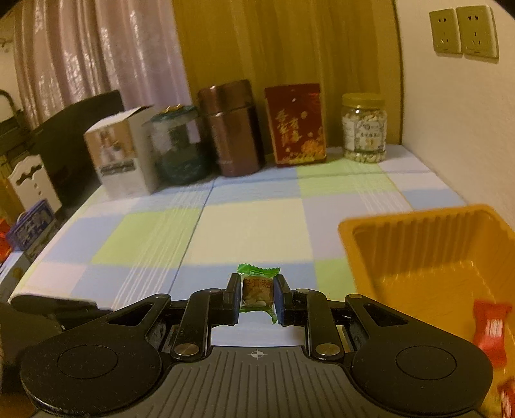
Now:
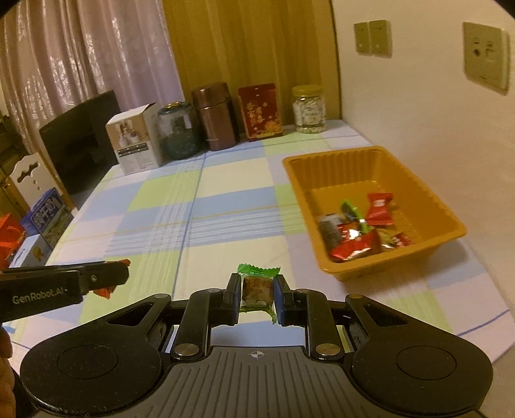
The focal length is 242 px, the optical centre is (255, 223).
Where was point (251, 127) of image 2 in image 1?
[282, 148]
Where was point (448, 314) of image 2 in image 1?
out of view
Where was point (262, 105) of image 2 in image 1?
[299, 116]
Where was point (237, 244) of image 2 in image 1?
hidden
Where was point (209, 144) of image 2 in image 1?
[221, 168]
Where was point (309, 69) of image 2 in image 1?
[364, 71]
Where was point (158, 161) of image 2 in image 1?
[149, 186]
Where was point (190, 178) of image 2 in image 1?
[183, 221]
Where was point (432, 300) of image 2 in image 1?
out of view
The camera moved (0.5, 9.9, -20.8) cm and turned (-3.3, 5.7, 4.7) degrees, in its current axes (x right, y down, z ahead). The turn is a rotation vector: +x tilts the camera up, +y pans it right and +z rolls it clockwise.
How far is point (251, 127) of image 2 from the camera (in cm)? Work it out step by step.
In image 1: (282, 148)
Lens distortion: small
With the camera's turn undone = (282, 148) rotated by (3.3, -5.7, -4.7) degrees = (251, 132)
Parallax in y = 132 − 127 = 5 px, too small to triangulate
Estimated depth ≈ 65.7 cm
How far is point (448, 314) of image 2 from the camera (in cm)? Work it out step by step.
In image 1: out of view, so can't triangulate
Estimated depth ≈ 21.1 cm
